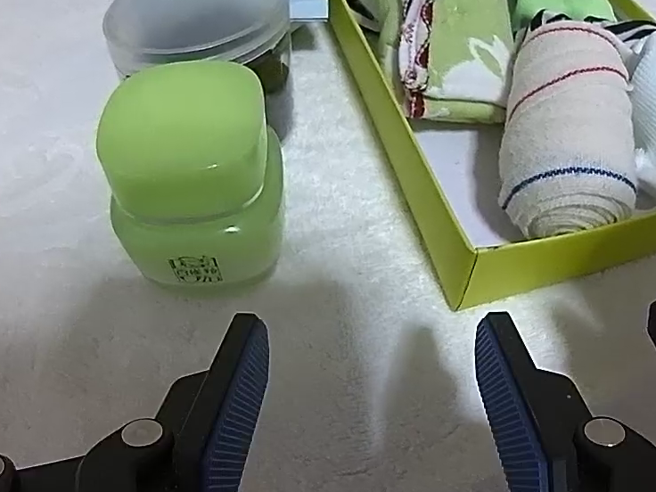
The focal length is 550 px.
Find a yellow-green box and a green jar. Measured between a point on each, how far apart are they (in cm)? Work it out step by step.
Yellow-green box: at (471, 272), depth ≈ 15.4 cm
Green jar: at (189, 155), depth ≈ 13.4 cm
Offset in the image plane ≈ 8.1 cm
Depth offset = 15.4 − 13.4 = 2.0 cm
Total distance = √(offset in the image plane² + depth offset²) = √(8.1² + 2.0²) = 8.3 cm
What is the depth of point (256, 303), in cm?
17.1
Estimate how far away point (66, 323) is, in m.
0.16
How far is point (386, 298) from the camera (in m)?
0.17
